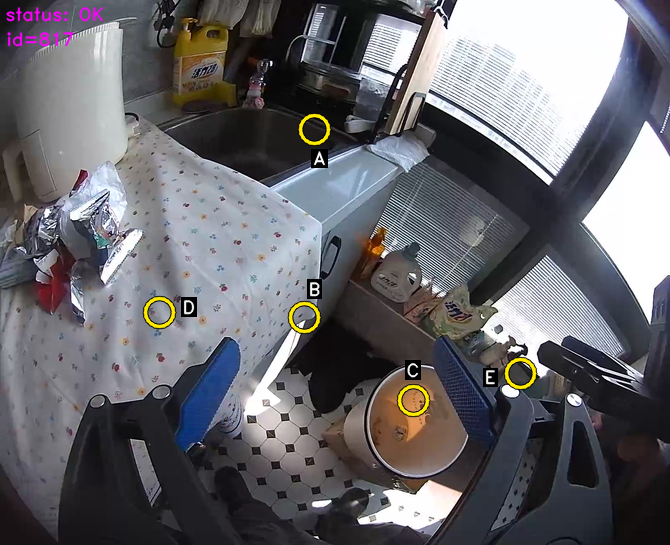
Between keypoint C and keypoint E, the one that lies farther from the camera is keypoint E.
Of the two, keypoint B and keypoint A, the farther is keypoint A.
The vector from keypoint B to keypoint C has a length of 0.407 m.
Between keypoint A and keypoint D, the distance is 0.502 m.
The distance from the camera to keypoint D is 0.187 m.
